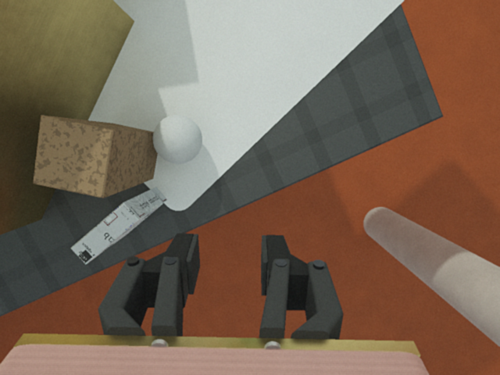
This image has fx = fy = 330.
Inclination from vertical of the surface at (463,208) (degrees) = 90
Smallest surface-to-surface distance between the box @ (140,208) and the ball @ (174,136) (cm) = 2.9
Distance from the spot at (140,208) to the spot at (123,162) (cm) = 3.9
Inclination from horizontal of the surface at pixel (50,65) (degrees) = 90
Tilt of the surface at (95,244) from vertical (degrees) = 90
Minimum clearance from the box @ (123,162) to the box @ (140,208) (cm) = 0.8
